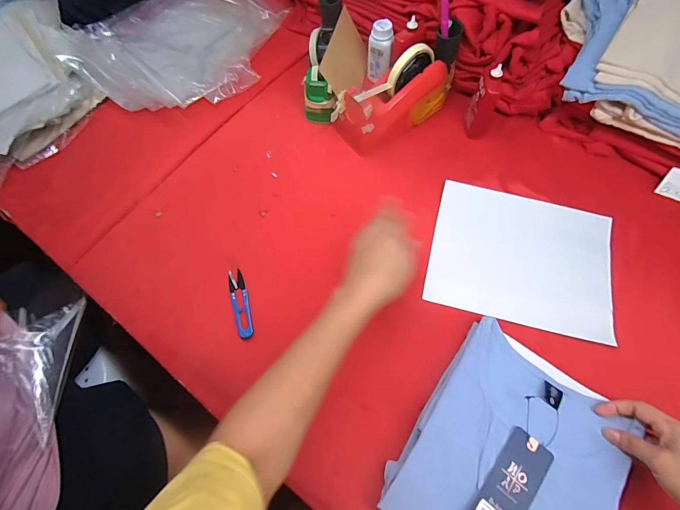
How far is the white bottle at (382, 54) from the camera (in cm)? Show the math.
Opposite edges: (384, 18), (374, 82)
True size: about 11.6 cm
Size in pixels = sqrt((384 - 374)^2 + (82 - 18)^2) = 65 px
Focal length: about 330 px
Distance from the camera = focal length * true size / size in pixels = 330 * 11.6 / 65 = 58.9 cm
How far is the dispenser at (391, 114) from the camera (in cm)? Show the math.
Opposite edges: (335, 123), (443, 85)
True size: about 19.3 cm
Size in pixels = sqrt((443 - 335)^2 + (123 - 85)^2) = 114 px
Distance from the camera = focal length * true size / size in pixels = 330 * 19.3 / 114 = 55.9 cm
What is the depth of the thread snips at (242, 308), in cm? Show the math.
Opposite edges: (237, 269), (248, 339)
True size: about 10.4 cm
Size in pixels = sqrt((248 - 237)^2 + (339 - 269)^2) = 71 px
Distance from the camera = focal length * true size / size in pixels = 330 * 10.4 / 71 = 48.3 cm
